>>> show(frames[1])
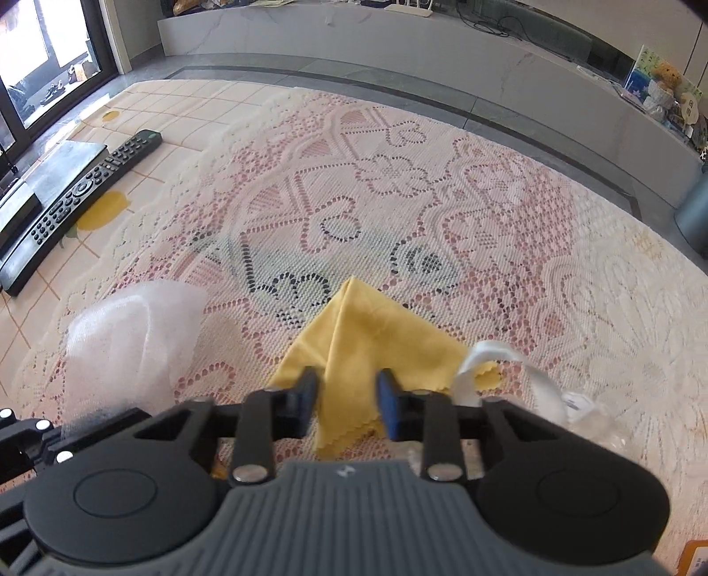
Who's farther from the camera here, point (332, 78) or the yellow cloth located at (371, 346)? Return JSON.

{"estimate": "point (332, 78)"}

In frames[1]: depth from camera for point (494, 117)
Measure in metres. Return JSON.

{"estimate_m": 1.055}

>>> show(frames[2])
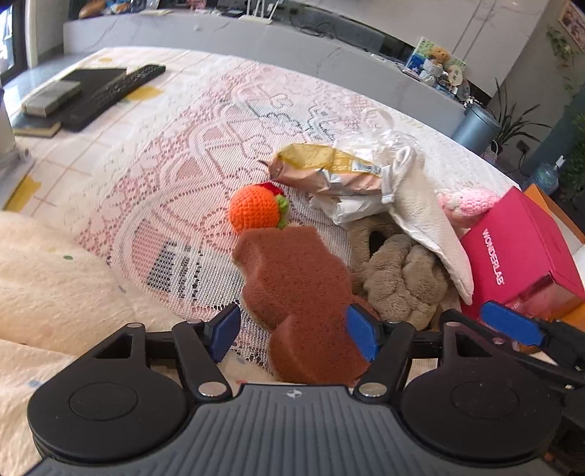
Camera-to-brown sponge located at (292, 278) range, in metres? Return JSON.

{"estimate_m": 0.151}

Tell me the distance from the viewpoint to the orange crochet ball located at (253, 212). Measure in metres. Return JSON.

{"estimate_m": 0.199}

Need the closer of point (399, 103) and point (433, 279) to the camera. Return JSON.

{"estimate": "point (433, 279)"}

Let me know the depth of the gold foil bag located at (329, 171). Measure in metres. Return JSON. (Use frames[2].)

{"estimate_m": 0.218}

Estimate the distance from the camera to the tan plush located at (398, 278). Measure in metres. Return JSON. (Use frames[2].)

{"estimate_m": 0.184}

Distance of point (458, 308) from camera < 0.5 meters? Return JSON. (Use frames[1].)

{"estimate": true}

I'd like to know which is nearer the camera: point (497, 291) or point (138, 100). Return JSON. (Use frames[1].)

{"estimate": "point (497, 291)"}

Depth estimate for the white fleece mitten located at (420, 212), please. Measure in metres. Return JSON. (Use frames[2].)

{"estimate_m": 0.188}

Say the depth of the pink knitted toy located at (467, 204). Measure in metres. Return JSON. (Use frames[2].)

{"estimate_m": 0.249}

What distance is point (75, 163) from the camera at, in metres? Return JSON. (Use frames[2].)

{"estimate_m": 0.211}

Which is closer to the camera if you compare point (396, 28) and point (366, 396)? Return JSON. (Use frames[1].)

{"estimate": "point (366, 396)"}

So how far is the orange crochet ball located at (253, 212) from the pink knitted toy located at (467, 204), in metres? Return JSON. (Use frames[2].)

{"estimate_m": 0.222}

